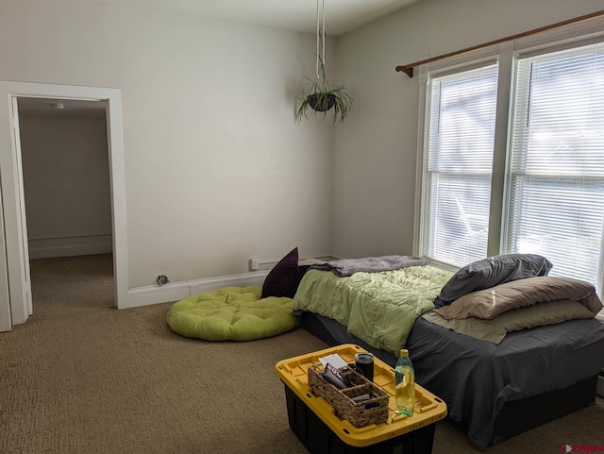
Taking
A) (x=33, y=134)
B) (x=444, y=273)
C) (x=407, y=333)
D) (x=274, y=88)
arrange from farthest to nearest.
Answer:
(x=33, y=134) > (x=274, y=88) > (x=444, y=273) > (x=407, y=333)

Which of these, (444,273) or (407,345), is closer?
(407,345)

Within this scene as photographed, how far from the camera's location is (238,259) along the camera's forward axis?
482cm

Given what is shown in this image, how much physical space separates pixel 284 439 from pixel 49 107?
15.5ft

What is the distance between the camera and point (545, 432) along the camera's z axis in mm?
2379

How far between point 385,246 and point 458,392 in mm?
2275

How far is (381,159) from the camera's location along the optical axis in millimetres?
4488

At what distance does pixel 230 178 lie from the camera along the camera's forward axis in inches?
184

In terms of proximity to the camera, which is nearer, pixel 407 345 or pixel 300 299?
pixel 407 345

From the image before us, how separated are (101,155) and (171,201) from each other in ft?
9.10

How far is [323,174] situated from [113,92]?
2.27 meters

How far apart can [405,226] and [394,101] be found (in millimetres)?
1149

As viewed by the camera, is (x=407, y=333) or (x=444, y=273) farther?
(x=444, y=273)

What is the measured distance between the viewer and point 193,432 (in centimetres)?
238

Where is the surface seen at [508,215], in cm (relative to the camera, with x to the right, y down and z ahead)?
(148, -8, 335)

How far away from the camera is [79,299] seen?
4.54 meters

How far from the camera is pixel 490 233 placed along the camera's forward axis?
3.44 meters

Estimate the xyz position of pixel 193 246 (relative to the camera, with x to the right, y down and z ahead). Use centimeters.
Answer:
(-106, 19, 458)

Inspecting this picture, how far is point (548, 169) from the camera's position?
3.07 meters

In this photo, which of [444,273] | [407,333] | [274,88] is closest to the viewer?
[407,333]

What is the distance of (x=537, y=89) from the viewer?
3100mm

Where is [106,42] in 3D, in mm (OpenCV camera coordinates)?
(-1675, -1574, 3986)

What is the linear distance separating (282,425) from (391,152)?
2.75m
